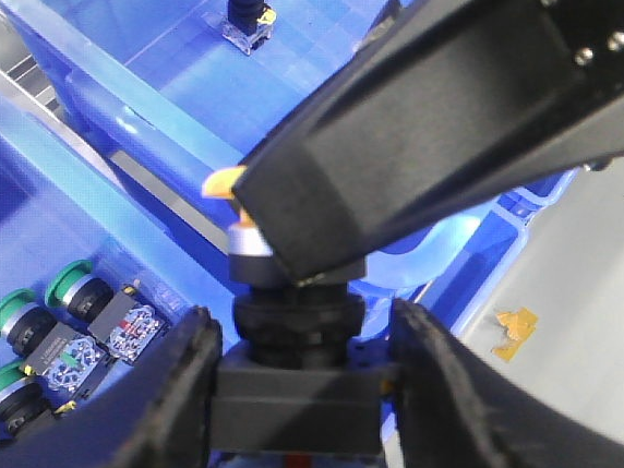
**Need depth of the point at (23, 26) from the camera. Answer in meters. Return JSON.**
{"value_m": 0.283}

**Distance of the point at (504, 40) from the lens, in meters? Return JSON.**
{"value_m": 0.106}

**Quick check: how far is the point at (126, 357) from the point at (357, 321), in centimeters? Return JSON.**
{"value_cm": 25.7}

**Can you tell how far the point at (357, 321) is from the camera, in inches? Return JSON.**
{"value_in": 4.8}

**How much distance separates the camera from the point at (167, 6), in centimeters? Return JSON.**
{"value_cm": 43.6}

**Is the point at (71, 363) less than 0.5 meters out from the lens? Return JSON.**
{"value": true}

